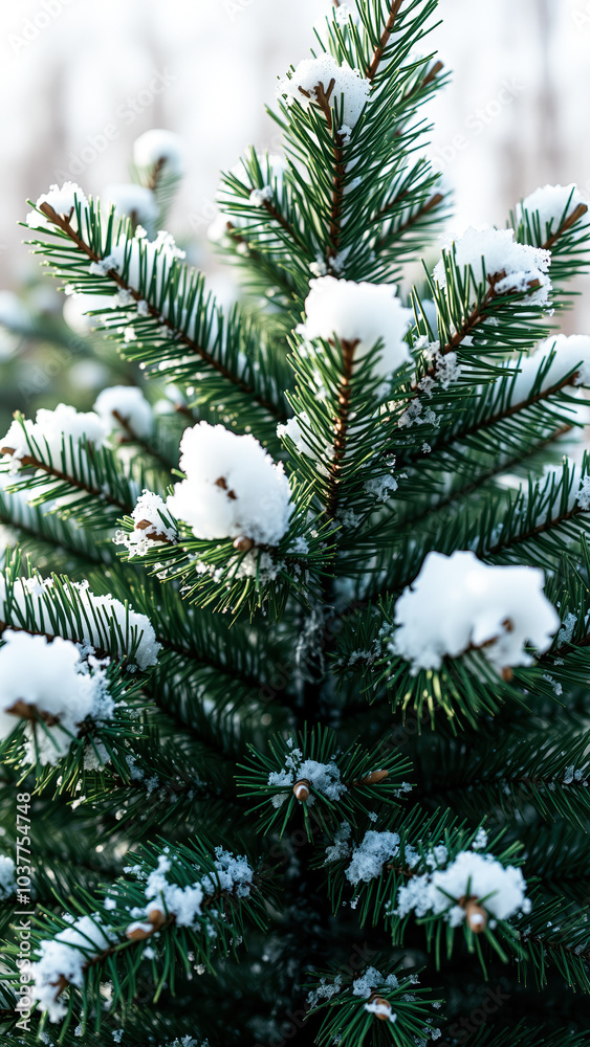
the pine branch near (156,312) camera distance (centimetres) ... 33.0
